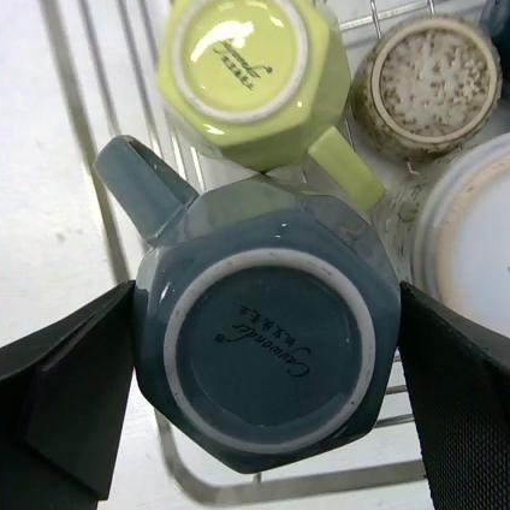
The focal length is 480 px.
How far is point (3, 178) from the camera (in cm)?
32.5
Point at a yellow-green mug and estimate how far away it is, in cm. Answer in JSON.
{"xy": [254, 71], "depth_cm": 16.1}
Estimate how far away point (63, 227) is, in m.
0.32
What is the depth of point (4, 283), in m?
0.33
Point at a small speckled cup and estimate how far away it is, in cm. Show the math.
Pixel: (427, 83)
Edges: (380, 41), (474, 135)
Size in the image = sqrt((474 - 380)^2 + (135 - 41)^2) = 133 px
True size: about 6.3 cm
Depth = focal length * true size / size in the image = 480 * 6.3 / 133 = 22.7 cm
